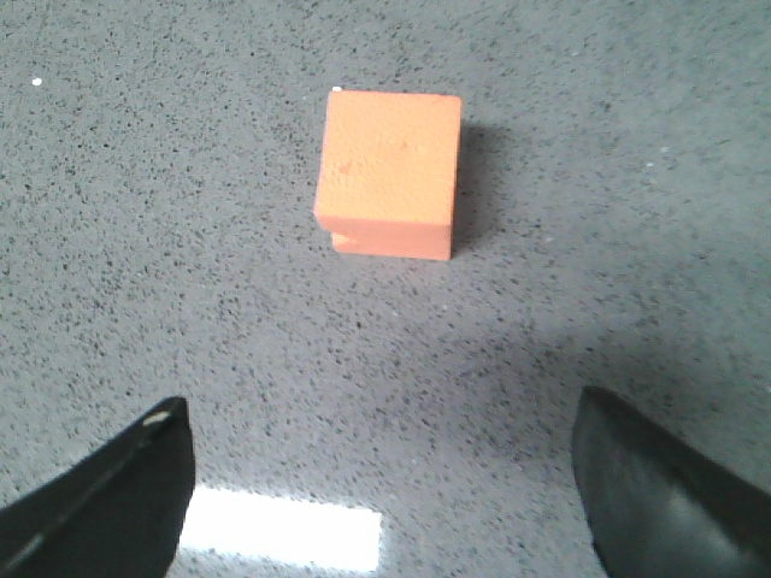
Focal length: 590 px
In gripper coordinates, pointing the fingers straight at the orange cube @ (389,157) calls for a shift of 1 millimetre left and 29 millimetres up.
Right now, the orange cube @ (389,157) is 163 millimetres from the gripper tips.
